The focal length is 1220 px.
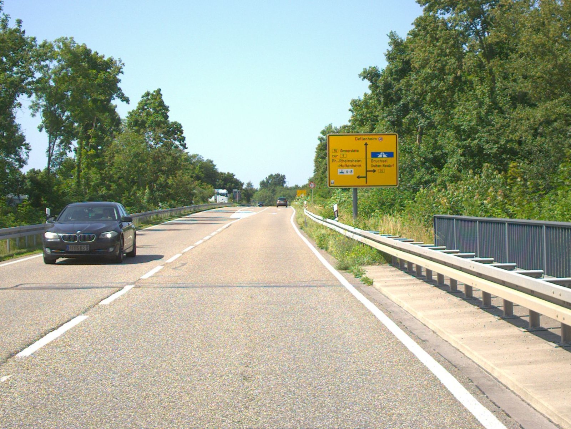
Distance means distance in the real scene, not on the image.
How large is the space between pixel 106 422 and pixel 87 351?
367cm

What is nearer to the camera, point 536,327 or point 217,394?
point 217,394

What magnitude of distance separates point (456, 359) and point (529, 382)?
1.91 m

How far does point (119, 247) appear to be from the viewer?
29.7 meters

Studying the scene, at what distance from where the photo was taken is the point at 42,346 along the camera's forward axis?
12.0m

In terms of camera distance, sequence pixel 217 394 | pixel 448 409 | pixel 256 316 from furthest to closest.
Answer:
pixel 256 316
pixel 217 394
pixel 448 409

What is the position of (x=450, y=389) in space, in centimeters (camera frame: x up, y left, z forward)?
(-132, -126, 932)

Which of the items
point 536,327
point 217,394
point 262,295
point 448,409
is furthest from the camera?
point 262,295

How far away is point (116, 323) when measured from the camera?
1431 centimetres

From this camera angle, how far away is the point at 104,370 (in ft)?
34.3

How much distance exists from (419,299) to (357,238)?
15.5 metres

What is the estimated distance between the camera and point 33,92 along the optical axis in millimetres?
72227

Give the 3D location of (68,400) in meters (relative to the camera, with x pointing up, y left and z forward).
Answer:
(-1.34, 1.57, 8.86)

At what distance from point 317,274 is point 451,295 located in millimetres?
6802

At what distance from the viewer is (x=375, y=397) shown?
9.06 metres

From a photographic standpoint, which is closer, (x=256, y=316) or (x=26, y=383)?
(x=26, y=383)

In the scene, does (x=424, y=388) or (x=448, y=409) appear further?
(x=424, y=388)

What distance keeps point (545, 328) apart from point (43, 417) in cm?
599

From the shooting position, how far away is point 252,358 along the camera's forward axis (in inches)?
439

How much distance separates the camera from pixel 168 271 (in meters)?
24.6

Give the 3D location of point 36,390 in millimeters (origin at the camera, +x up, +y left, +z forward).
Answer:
(-1325, 1889, 9256)

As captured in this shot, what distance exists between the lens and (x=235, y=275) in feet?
76.9

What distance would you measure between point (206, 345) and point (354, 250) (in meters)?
17.1
